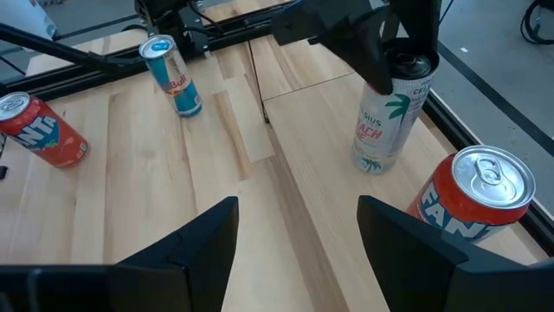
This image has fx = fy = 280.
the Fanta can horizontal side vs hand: right
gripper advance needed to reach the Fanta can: 0.081 metres
